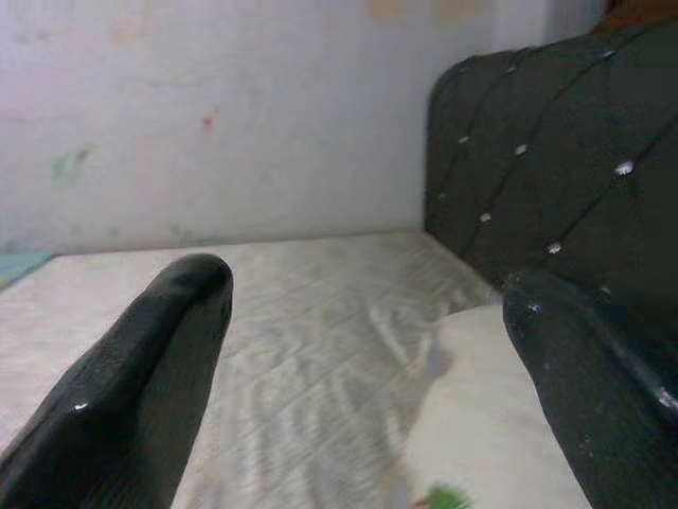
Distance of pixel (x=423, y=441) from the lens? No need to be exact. About 46 cm.
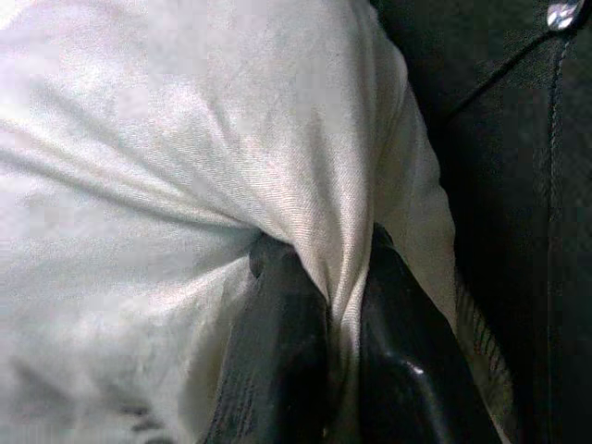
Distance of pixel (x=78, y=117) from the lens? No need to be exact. About 9 cm.
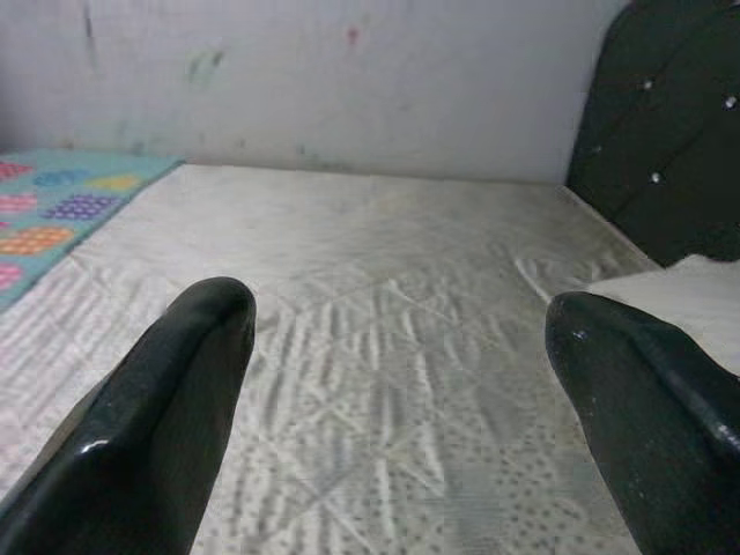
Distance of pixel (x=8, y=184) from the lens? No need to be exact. About 111 cm.
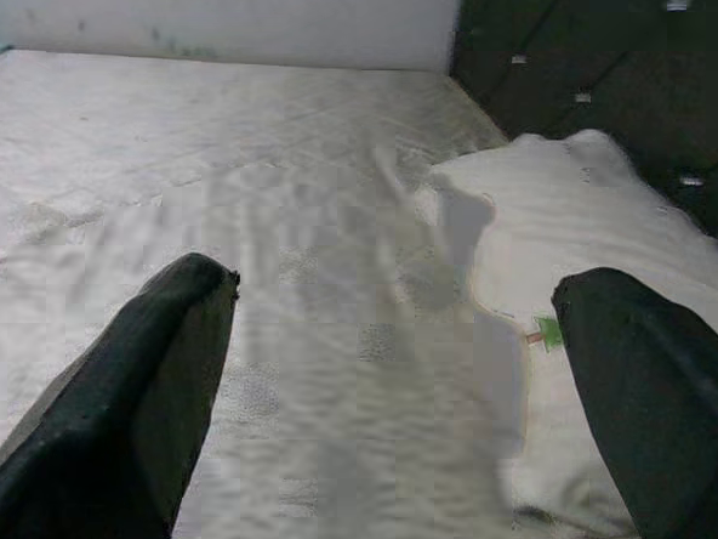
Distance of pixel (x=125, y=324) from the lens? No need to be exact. About 7 cm.
